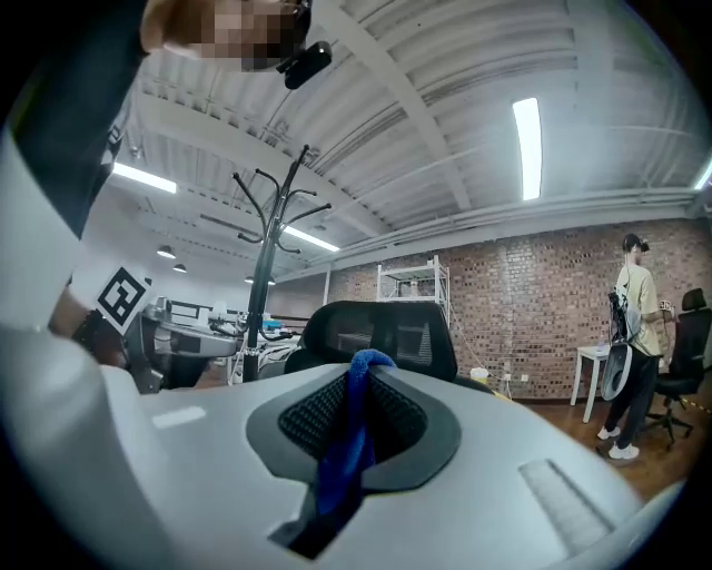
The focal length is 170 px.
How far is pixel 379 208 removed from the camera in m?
2.804

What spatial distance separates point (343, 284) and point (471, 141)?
147.54 inches

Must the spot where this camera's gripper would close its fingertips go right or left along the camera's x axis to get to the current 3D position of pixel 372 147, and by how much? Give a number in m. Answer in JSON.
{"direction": "right", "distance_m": 0.160}

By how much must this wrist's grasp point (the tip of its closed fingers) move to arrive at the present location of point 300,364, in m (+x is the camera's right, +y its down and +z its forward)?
(-0.155, 0.182, 0.324)

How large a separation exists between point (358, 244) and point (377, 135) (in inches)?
83.59

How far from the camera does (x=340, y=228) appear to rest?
351.0cm

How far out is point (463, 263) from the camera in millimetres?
2416

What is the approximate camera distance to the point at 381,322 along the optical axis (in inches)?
14.77

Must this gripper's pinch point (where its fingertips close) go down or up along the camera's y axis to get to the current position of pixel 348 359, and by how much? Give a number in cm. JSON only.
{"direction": "down", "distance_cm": 13.7}

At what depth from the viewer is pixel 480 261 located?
88.33 inches

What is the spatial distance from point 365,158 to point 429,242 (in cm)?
178.8

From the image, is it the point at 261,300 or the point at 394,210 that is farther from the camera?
the point at 394,210

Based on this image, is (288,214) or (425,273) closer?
(425,273)

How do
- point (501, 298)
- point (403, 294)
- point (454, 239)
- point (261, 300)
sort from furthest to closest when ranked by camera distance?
point (403, 294), point (454, 239), point (501, 298), point (261, 300)

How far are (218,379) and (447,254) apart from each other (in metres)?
4.012

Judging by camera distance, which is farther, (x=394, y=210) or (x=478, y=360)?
(x=394, y=210)

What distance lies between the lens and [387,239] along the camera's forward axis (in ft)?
10.210

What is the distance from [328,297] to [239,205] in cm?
307.6

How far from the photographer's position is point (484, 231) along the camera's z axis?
2223mm

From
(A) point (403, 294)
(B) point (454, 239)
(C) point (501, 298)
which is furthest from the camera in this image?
(A) point (403, 294)

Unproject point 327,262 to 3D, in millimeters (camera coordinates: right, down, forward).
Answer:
(-893, -534, 4753)

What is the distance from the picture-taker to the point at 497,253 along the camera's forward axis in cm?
207.7

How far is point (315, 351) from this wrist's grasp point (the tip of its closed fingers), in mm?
368

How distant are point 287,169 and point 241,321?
2.524 meters

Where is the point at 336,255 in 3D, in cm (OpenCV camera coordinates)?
(-57.3, -65.2, 427.6)

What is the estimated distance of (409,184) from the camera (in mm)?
2155

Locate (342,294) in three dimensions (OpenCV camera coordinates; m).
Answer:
(-0.426, 0.346, 4.251)
